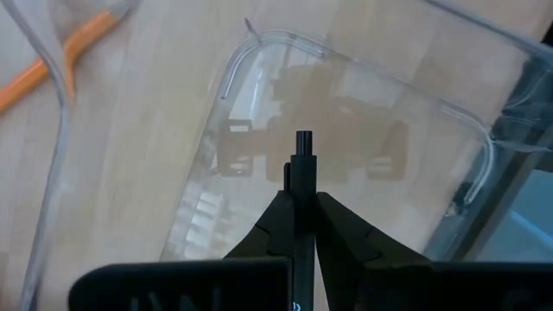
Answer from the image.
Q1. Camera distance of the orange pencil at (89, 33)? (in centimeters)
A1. Roughly 14.1 cm from the viewpoint.

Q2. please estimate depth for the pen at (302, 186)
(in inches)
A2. It's about 4.0 in away.

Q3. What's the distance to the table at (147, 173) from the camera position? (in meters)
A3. 0.158 m, roughly.

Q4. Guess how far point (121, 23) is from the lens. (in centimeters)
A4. Around 14.0 cm.

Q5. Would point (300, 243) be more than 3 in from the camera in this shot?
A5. Yes.

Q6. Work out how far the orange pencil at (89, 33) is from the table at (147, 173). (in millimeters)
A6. That's roughly 77 mm.

